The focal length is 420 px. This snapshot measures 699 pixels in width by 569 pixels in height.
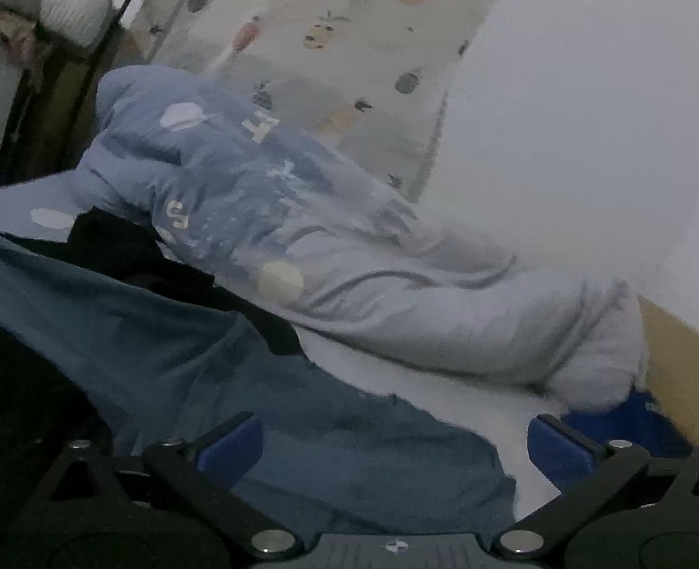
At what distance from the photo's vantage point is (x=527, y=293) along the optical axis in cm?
80.5

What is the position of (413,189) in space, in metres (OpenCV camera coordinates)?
(0.189, -0.291, 1.242)

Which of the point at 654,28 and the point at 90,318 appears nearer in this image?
the point at 90,318

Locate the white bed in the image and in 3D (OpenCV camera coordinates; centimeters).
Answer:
[441, 396], at (15.9, 19.5, 70.1)

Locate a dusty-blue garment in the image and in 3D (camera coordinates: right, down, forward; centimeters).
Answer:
(251, 379), at (-10.6, 9.9, 43.0)

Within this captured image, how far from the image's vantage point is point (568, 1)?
3.379ft

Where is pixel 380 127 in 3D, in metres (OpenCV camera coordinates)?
(0.083, -0.473, 1.197)

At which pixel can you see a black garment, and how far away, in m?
(122, 250), 0.399 m

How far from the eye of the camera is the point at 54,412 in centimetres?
24.9

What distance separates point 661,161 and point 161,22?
5.850 feet

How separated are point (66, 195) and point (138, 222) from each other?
0.747 feet

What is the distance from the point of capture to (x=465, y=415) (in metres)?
0.678

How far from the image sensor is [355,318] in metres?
0.698

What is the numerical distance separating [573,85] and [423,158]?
0.576 m

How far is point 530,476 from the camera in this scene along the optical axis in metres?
0.575

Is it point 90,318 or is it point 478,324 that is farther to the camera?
point 478,324

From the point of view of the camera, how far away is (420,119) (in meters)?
1.188

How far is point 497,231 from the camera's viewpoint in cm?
126.3

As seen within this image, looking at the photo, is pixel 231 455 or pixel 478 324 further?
pixel 478 324

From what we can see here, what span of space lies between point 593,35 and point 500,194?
2.278ft
